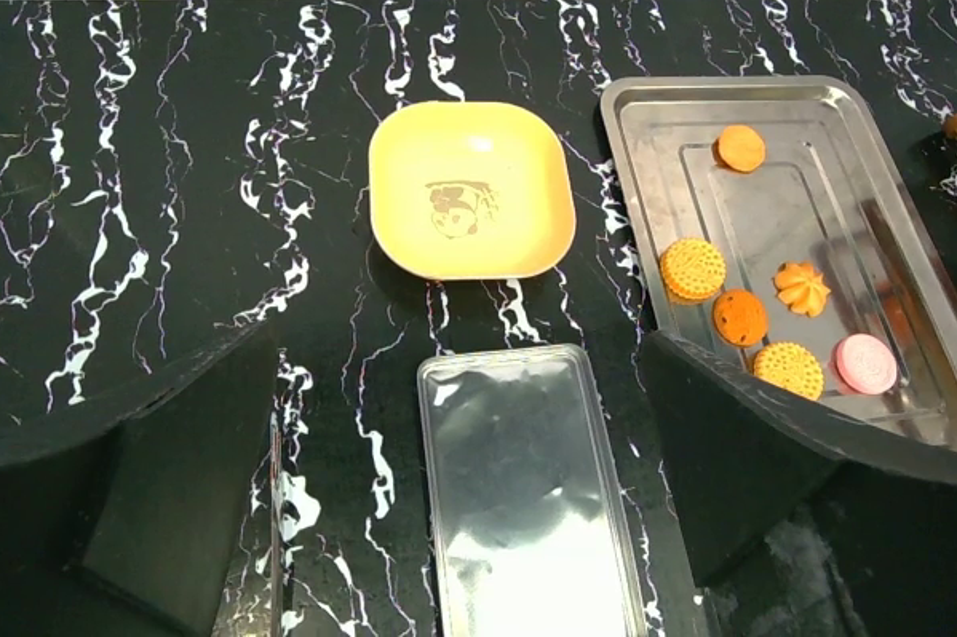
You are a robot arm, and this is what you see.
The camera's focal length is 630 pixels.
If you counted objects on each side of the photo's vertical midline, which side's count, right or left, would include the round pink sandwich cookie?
right
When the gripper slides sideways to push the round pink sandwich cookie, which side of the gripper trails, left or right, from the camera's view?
left
